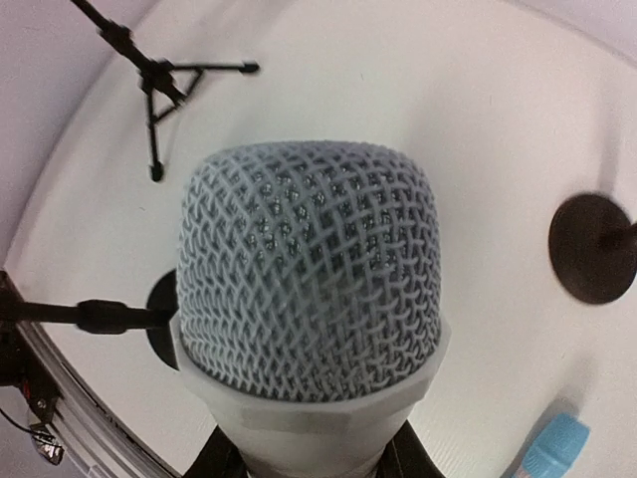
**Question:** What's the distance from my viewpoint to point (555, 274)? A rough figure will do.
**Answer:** 0.26 metres

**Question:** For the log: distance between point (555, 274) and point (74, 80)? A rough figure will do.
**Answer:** 0.71 metres

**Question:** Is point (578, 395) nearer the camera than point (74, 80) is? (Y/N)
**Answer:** Y

